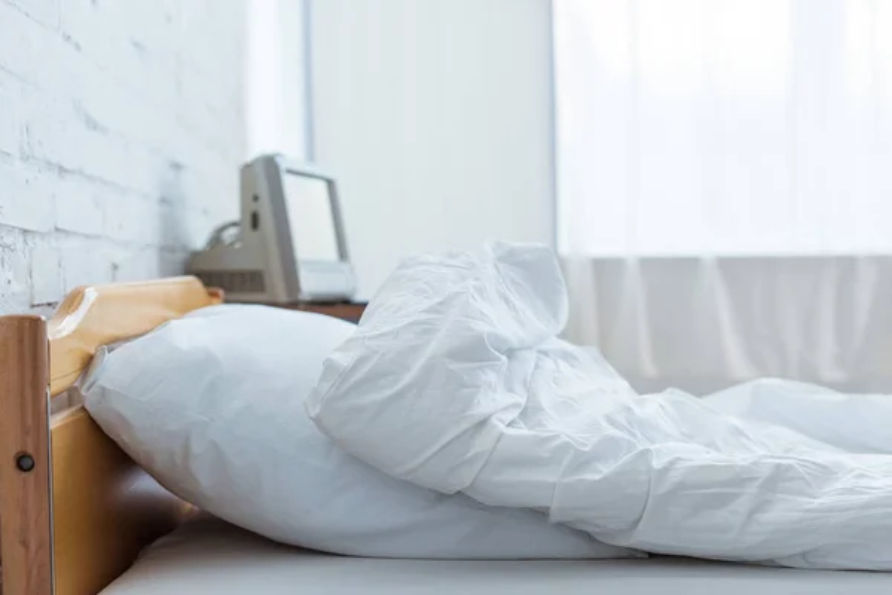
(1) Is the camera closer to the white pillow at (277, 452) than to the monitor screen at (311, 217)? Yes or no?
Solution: Yes
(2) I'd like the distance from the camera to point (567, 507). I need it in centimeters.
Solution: Approx. 172.8 cm
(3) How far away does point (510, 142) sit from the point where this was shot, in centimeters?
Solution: Approx. 347.2 cm
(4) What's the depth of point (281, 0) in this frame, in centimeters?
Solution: Approx. 349.1 cm
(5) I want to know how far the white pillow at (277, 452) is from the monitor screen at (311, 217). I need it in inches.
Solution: Approx. 44.5 in
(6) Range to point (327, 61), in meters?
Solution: Approx. 3.527 m
